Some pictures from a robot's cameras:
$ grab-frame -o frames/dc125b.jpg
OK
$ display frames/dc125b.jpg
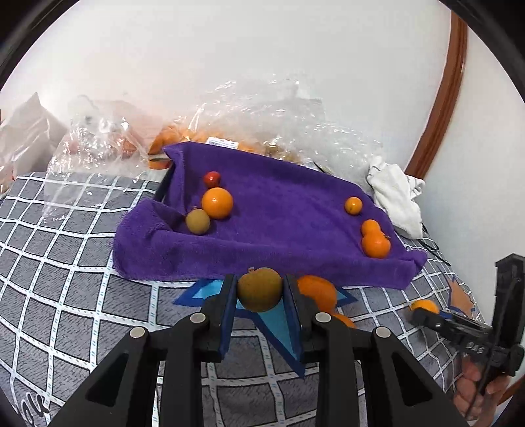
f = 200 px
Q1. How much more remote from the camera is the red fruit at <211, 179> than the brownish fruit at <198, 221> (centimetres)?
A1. 6.3 centimetres.

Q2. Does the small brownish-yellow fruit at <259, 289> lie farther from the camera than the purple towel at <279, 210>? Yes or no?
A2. No.

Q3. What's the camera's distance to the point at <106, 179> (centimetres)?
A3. 20.1 centimetres.

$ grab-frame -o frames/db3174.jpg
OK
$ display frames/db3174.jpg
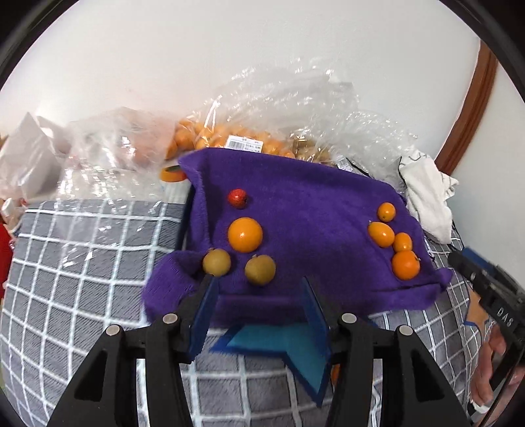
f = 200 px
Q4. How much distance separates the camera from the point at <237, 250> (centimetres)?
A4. 19.4 centimetres.

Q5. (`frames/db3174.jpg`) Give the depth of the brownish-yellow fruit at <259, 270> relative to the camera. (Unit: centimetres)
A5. 17.4 centimetres.

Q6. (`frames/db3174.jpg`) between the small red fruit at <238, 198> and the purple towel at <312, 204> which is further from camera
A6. The purple towel.

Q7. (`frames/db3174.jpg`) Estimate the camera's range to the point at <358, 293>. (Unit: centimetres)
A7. 19.8 centimetres.

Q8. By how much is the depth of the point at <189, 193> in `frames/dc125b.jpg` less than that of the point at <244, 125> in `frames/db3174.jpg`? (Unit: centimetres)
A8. 8.2 centimetres.

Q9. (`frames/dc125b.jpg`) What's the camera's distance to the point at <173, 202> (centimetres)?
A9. 19.7 centimetres.

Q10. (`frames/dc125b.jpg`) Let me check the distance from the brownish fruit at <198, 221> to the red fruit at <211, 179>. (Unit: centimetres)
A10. 8.4 centimetres.

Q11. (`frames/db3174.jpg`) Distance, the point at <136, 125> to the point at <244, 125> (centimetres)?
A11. 17.7 centimetres.

